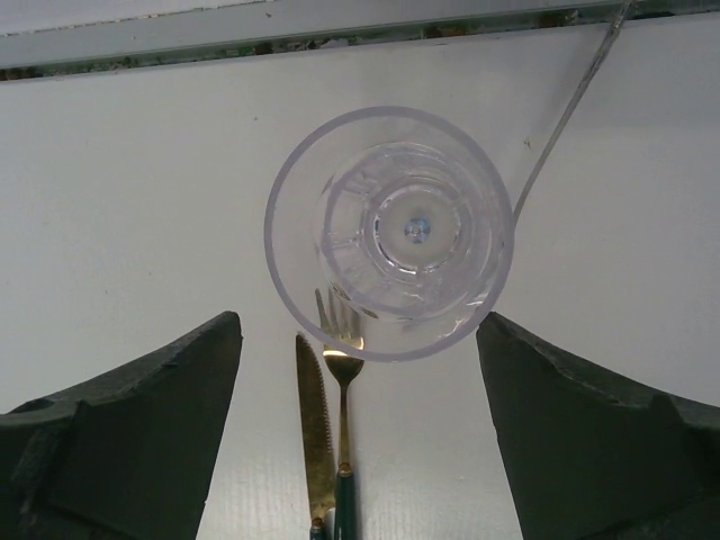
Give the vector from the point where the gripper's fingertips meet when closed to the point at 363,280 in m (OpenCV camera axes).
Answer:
(0.002, -0.011, 0.094)

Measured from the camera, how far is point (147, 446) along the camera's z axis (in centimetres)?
8.4

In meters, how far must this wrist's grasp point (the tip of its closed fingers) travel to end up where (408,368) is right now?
0.105

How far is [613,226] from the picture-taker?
0.212m

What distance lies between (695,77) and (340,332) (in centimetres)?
21.2

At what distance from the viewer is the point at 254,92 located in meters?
0.249

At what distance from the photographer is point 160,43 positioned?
26.8 cm

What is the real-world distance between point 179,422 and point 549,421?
0.082 metres

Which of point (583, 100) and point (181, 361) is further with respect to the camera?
point (583, 100)

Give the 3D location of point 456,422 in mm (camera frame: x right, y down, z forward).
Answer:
(51, 83, 240)

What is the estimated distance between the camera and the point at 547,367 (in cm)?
9.6

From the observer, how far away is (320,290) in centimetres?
25.1

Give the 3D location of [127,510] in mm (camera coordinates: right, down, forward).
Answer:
(-42, 43, 77)

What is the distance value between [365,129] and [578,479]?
19.5cm

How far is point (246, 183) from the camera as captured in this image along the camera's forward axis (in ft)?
0.837

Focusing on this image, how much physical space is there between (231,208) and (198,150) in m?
0.041

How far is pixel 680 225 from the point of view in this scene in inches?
8.08

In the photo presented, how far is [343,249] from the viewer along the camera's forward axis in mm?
244

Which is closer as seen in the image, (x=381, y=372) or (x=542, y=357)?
(x=542, y=357)

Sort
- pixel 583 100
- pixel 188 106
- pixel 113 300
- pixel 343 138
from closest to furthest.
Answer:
1. pixel 583 100
2. pixel 343 138
3. pixel 188 106
4. pixel 113 300

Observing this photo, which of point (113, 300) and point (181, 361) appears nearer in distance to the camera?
point (181, 361)

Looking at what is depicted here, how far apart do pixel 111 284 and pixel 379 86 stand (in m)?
0.210

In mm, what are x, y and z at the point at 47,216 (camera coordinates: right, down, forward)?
(-212, -36, 292)

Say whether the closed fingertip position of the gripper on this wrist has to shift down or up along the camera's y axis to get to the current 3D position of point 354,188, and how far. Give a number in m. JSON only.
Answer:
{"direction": "up", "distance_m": 0.061}

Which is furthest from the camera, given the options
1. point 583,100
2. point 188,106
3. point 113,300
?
point 113,300

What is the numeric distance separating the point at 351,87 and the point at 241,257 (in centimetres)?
11.5

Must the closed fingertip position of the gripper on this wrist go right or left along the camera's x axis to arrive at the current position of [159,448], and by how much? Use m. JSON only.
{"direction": "left", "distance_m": 0.040}
